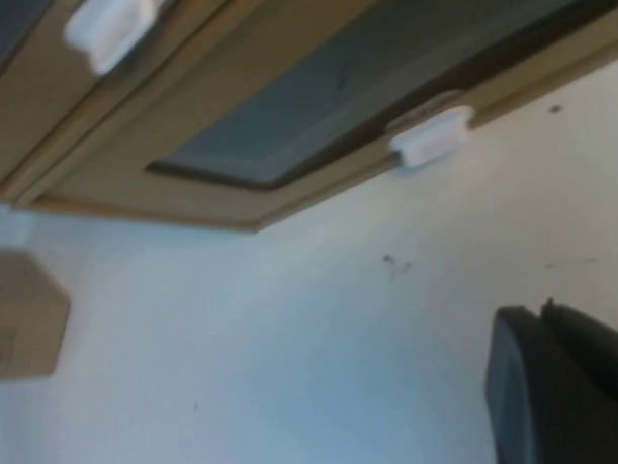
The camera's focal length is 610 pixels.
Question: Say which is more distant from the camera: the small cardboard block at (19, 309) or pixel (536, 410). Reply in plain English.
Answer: Farther: the small cardboard block at (19, 309)

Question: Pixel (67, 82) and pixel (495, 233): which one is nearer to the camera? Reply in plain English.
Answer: Pixel (67, 82) is closer.

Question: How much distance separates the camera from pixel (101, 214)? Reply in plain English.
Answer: That's 12.4 in.

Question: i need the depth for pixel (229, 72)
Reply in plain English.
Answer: Looks like 7.9 in.

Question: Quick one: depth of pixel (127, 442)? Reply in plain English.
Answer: 19.0 in, roughly.

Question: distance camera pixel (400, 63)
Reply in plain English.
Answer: About 8.6 in from the camera.

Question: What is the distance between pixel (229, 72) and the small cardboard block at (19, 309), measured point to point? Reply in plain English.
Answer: Roughly 16.2 in.

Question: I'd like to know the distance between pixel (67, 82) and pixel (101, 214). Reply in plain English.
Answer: Somewhere around 5.0 in.

